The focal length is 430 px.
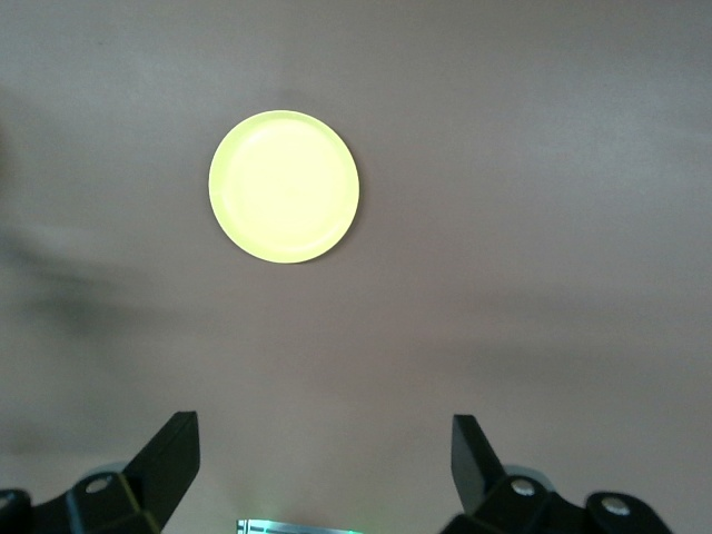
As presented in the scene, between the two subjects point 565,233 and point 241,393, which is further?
point 241,393

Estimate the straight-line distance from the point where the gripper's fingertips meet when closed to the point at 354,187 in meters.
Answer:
0.397

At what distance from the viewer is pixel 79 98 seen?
0.522m

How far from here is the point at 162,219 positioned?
1.813 ft

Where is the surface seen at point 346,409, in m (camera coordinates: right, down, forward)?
(-0.017, 0.198, 0.604)

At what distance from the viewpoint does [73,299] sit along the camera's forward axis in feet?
1.902

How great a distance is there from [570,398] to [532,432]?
7.0 centimetres

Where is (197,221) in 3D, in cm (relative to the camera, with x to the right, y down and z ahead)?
(-20.7, -6.0, 55.2)

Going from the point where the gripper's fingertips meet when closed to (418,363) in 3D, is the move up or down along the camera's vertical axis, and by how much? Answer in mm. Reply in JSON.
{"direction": "down", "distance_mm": 69}

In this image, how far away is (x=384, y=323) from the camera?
1.886ft

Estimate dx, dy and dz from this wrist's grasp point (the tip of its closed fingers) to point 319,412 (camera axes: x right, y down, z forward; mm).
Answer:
(-44, 143, 443)

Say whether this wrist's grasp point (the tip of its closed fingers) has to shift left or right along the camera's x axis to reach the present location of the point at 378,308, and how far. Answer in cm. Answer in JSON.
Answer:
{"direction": "right", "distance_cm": 3.7}

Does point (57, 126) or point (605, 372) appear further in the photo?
point (605, 372)

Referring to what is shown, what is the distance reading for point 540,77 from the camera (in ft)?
1.654

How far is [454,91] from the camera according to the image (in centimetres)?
51.0

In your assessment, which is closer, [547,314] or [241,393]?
[547,314]

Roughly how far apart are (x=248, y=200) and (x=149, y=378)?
0.293m

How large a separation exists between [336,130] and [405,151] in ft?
0.289

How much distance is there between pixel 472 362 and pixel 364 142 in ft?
1.055

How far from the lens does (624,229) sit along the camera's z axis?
540mm

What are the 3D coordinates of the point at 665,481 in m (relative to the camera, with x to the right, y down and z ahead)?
(0.440, 0.305, 0.612)

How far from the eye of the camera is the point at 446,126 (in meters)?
0.519

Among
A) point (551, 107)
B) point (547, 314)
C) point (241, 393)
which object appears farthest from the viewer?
point (241, 393)

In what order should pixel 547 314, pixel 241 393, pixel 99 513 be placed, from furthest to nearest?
pixel 241 393
pixel 547 314
pixel 99 513

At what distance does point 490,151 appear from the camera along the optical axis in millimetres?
524

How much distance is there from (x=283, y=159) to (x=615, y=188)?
413 millimetres

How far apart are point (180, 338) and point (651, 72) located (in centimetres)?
67.7
